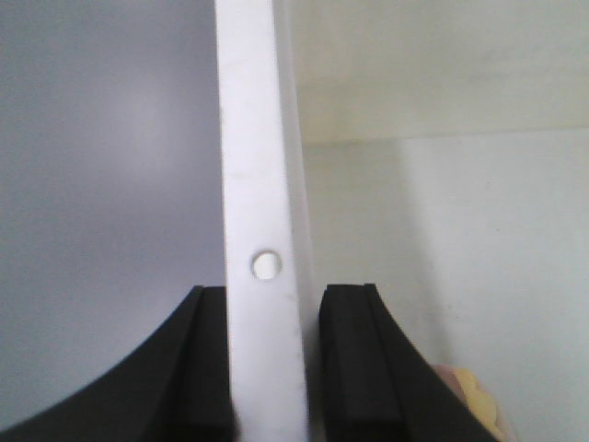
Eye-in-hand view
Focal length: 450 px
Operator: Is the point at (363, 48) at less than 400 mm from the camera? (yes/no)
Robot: yes
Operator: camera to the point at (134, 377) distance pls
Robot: roughly 76 mm
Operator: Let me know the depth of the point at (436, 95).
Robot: roughly 294 mm
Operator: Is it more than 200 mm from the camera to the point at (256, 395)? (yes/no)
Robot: no
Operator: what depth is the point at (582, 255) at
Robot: roughly 320 mm
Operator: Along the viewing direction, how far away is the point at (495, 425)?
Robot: roughly 265 mm
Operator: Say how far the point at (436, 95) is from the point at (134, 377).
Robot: roughly 269 mm
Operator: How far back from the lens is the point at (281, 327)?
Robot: roughly 92 mm
